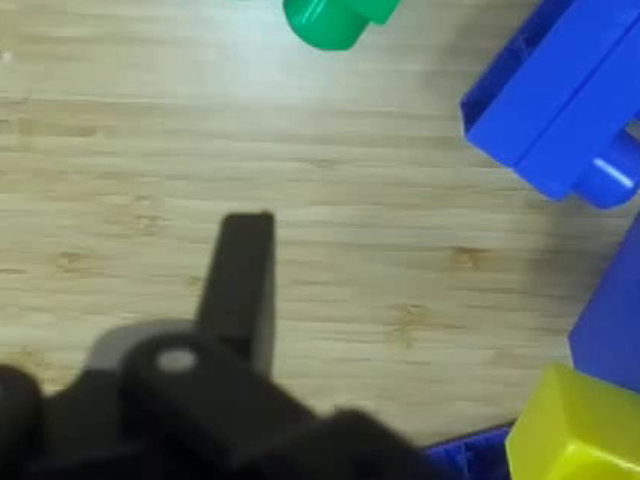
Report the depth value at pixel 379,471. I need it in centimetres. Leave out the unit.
9
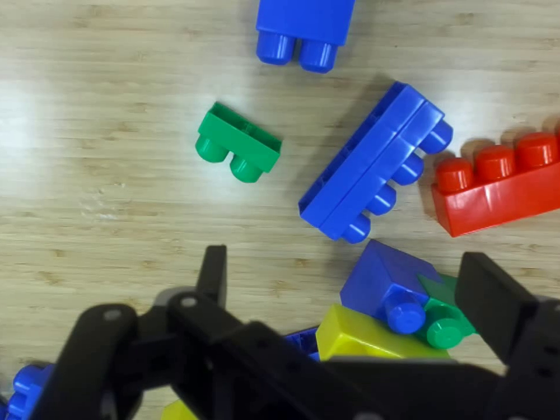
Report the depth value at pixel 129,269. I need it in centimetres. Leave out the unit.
40
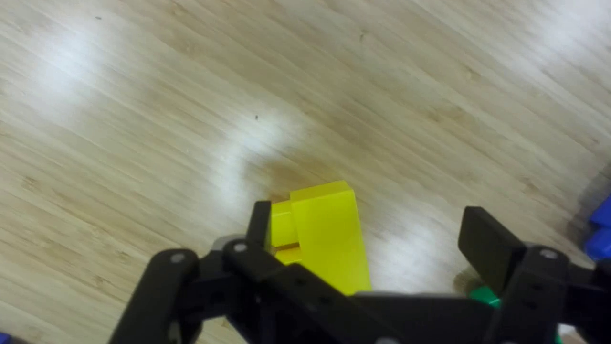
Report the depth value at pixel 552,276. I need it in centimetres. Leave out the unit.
10
